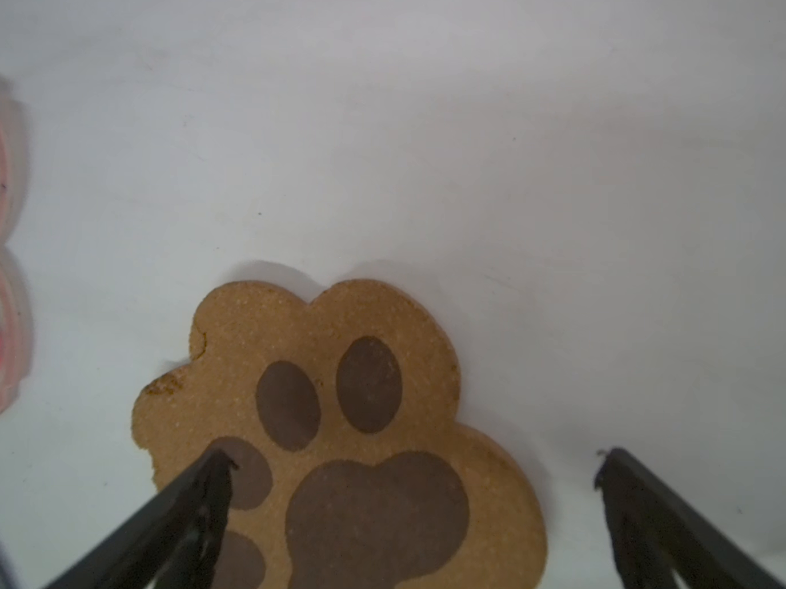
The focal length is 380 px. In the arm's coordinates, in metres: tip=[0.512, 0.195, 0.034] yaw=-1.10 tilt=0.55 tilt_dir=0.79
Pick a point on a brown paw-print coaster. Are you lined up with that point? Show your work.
Brown paw-print coaster: pixel (351, 432)
Going straight down, the gripper lands at: (415, 447)
Gap right in the picture ≈ -0.019 m
Gap up in the picture ≈ 0.003 m
Picture right, in the arm's axes = (cos(yaw), sin(yaw)) = (cos(-1.10), sin(-1.10)) = (0.454, -0.891)
Picture up, in the arm's axes = (-sin(yaw), cos(yaw)) = (0.891, 0.454)
Move = gap right × picture right + gap up × picture up = -0.019 × (0.454, -0.891) + 0.003 × (0.891, 0.454) = (-0.006, 0.018) m
Target = tip + move = (0.512, 0.195) + (-0.006, 0.018) = (0.506, 0.213) m
Distance to move = √((-0.006)² + 0.018²) = 0.019 m
Lined up (within 0.02 m)? 0.019 < 0.02, so yes
